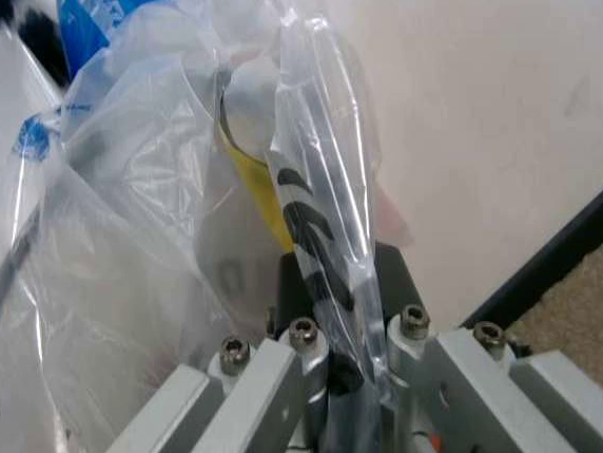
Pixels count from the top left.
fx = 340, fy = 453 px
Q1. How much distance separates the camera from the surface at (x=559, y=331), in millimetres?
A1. about 418 millimetres

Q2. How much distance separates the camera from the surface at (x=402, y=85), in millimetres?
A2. about 347 millimetres

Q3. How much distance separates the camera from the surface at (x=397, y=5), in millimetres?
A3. about 322 millimetres

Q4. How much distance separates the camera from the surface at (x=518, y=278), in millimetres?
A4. about 441 millimetres

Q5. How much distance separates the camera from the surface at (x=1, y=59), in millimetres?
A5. about 303 millimetres

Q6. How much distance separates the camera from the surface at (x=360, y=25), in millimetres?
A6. about 325 millimetres

